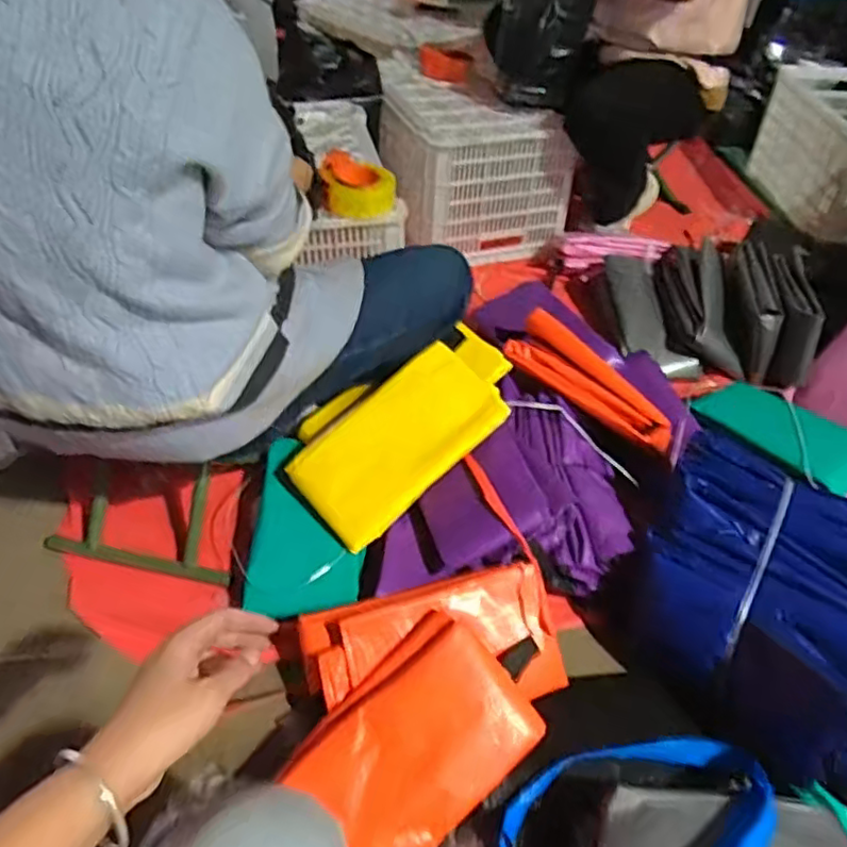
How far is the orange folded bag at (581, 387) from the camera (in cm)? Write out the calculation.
Opposite edges: (525, 329), (669, 447)
Real size ≈ 30.5 cm
Size in the image = √((669 - 525)² + (447 - 329)²) = 186 px
Focal length ≈ 660 px
Distance = focal length · real size / size in the image = 660 · 30.5 / 186 = 108.2 cm
